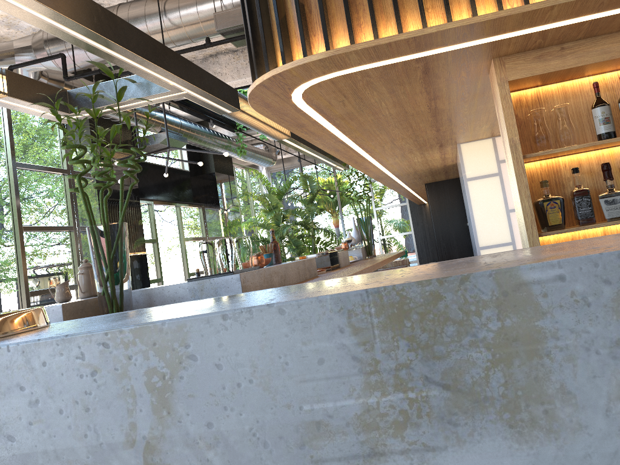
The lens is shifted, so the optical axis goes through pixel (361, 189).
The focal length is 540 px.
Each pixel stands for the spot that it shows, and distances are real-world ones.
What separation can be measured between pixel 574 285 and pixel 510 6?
1840 mm

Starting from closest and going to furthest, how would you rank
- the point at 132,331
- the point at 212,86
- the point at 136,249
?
the point at 132,331 → the point at 212,86 → the point at 136,249

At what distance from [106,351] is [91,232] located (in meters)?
2.35

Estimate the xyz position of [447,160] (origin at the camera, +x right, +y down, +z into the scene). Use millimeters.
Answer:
(994, -338, 6182)

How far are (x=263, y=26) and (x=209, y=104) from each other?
1260 millimetres

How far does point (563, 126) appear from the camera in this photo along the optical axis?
256cm

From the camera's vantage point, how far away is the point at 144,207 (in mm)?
9486

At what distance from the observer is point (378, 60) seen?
2350 mm

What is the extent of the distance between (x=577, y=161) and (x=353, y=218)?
4369 millimetres

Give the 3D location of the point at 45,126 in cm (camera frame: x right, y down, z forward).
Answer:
(-438, -87, 745)

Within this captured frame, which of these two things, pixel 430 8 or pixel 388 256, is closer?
pixel 430 8

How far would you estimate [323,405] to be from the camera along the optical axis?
0.63 m

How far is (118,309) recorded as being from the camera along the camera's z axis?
2.75 meters

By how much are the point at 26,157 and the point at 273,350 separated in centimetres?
770

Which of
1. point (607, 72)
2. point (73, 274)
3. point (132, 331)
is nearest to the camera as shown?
point (132, 331)

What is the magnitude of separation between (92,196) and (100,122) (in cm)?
115

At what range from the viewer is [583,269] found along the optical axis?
59 cm

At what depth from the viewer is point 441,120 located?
12.7 ft

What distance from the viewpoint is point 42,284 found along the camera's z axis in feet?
22.6

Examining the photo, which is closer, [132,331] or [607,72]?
[132,331]

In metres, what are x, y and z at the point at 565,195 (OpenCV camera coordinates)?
(1.04, 0.03, 2.73)

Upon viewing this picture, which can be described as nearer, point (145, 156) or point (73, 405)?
point (73, 405)

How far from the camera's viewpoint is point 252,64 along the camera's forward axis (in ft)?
8.53
